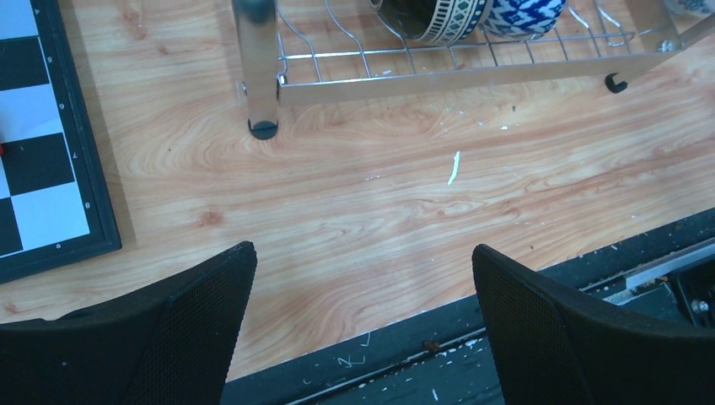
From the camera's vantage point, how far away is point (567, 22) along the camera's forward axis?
40.0 centimetres

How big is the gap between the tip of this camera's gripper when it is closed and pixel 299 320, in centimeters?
14.6

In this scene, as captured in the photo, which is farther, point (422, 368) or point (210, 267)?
point (422, 368)

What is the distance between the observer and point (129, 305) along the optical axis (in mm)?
82

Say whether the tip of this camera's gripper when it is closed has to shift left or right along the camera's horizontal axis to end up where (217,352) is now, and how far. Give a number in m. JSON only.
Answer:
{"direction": "left", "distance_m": 0.045}

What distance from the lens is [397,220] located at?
305 millimetres

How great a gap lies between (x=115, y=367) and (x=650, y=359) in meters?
0.09

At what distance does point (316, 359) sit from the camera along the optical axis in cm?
28.5

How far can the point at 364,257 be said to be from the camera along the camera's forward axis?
11.49 inches

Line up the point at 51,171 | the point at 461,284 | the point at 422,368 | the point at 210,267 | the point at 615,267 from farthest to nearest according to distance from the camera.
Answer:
the point at 615,267 → the point at 461,284 → the point at 422,368 → the point at 51,171 → the point at 210,267

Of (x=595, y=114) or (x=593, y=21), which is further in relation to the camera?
(x=593, y=21)

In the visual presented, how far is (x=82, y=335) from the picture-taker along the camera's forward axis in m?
0.06

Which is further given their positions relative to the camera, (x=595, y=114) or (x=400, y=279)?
(x=595, y=114)

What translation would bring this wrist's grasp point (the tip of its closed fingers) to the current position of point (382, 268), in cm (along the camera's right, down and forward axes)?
(1.6, 3.2, 14.4)

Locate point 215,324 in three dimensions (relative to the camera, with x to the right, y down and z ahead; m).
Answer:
(-0.046, 0.036, 0.112)

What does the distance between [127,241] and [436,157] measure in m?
0.25

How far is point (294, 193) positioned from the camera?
0.946ft

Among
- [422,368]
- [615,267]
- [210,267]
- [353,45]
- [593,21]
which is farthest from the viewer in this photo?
[593,21]

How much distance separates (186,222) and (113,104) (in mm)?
105

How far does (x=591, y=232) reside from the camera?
1.150ft

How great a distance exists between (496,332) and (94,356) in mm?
111

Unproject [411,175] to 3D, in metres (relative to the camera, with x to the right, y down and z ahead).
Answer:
(0.041, -0.027, 0.316)

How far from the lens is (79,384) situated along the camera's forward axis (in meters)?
0.06

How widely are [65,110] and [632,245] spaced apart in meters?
0.52

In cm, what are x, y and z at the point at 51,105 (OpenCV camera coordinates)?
(-20.7, -6.7, 23.9)

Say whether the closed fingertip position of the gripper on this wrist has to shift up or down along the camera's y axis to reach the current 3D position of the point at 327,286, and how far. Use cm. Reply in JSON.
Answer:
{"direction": "down", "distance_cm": 4.3}

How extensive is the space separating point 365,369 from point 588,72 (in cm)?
32.0
